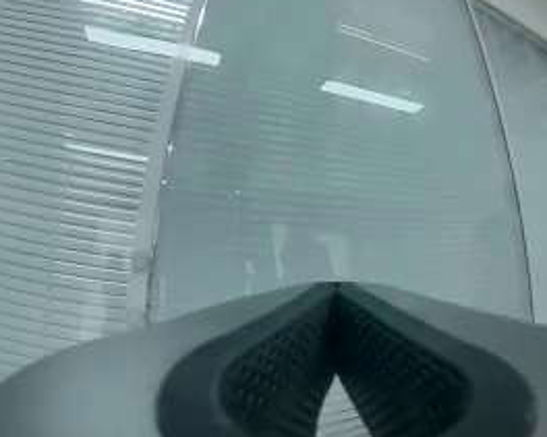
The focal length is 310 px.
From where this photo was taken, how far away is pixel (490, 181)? 859 millimeters
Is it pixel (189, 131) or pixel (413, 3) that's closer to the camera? pixel (189, 131)
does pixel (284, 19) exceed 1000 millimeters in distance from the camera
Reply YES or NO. NO
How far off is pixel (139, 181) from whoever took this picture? 582 millimeters
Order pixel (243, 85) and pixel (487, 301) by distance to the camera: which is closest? pixel (243, 85)
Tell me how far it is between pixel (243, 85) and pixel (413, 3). 798 millimeters
